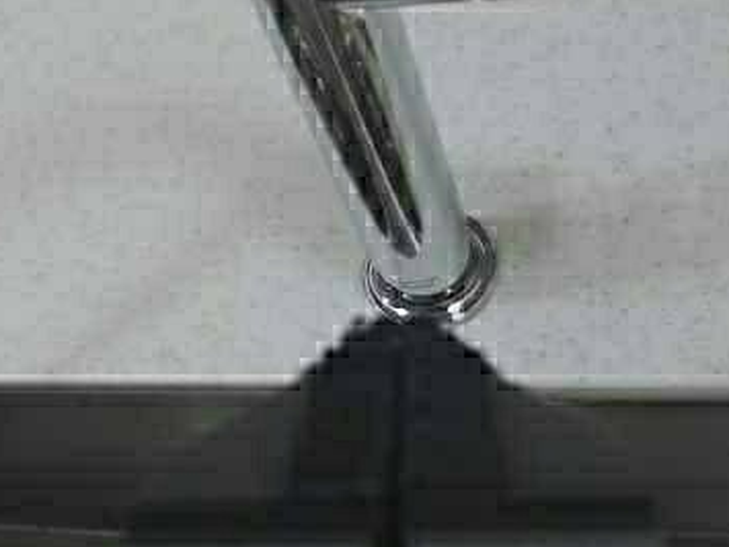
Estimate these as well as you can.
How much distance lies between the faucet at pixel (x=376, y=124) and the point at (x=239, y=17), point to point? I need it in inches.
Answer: 8.4
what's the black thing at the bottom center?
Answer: It's the robot's or hand-held tool's gripper.
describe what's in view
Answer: A chrome faucet with a round base ring stands on a pale speckled surface, with a black gripper at the bottom of the frame.
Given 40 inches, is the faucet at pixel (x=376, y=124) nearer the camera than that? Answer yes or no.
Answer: Yes.
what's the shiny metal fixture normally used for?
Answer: running water
